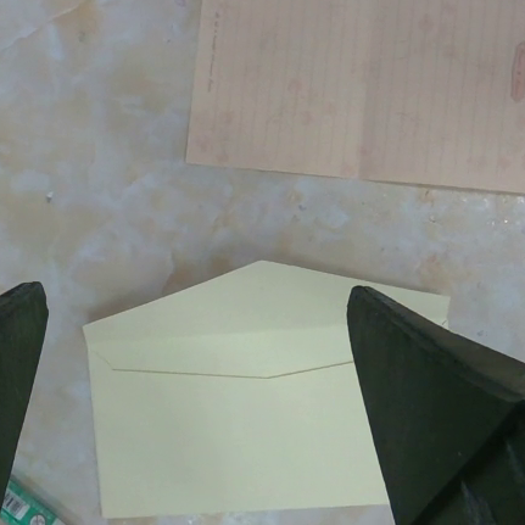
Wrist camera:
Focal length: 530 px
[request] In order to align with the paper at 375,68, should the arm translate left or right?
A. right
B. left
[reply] A
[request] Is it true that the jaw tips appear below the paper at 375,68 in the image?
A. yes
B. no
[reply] A
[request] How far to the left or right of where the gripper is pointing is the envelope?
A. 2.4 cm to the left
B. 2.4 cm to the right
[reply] B
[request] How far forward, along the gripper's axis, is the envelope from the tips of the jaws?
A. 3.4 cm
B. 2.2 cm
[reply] A
